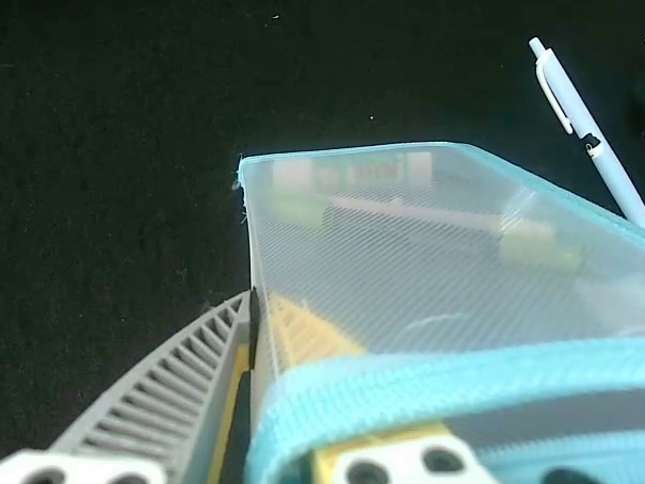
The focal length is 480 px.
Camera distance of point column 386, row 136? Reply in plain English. Around 0.378 m.
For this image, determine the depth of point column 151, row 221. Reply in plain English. Somewhere near 0.371 m.
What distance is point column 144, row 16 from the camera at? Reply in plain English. Around 0.419 m.
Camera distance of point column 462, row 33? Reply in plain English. I'd say 0.395 m.
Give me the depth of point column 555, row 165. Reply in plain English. Somewhere near 0.364 m.
